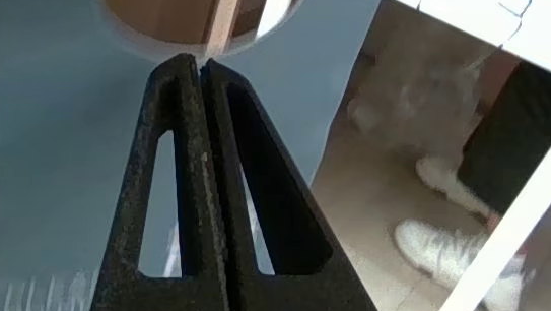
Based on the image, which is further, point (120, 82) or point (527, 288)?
point (527, 288)

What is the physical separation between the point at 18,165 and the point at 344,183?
160.2 cm

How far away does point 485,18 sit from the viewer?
87.7cm

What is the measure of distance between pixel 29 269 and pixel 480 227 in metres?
1.606

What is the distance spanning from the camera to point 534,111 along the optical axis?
1148 millimetres

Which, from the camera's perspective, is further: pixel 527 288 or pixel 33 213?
pixel 527 288

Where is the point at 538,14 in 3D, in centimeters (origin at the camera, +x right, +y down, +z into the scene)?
(32.2, -17.8, 89.7)

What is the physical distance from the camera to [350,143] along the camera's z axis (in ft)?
6.073

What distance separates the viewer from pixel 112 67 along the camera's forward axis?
133 millimetres

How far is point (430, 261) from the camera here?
5.096 ft

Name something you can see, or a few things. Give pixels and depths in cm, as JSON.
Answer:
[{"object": "sign", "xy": [37, 136], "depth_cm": 13.2}]

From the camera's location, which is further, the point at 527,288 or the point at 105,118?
the point at 527,288

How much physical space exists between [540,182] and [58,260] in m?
0.902

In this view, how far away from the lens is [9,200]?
0.456 feet

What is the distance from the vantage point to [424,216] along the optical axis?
5.592 feet

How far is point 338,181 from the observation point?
1.712 meters

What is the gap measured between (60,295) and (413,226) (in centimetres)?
147.8

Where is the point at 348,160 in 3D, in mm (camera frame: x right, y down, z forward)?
(181, 13, 1796)
